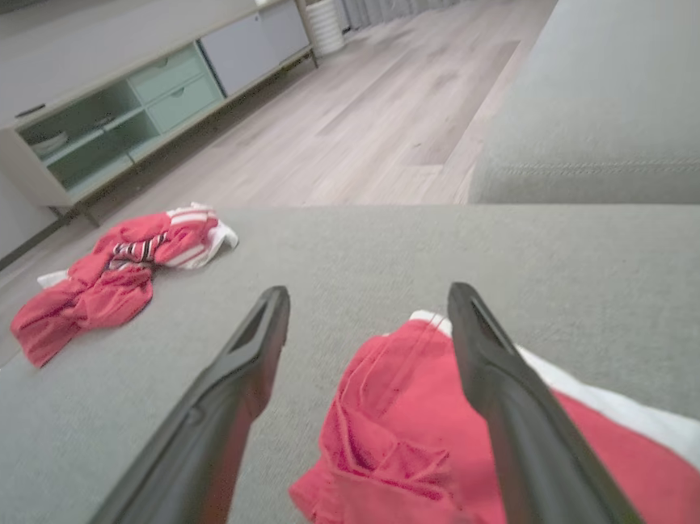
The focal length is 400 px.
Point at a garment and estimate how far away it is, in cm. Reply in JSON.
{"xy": [94, 295], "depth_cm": 40.7}
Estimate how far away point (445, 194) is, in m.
1.121
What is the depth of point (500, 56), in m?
1.857
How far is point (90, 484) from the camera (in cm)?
26.9
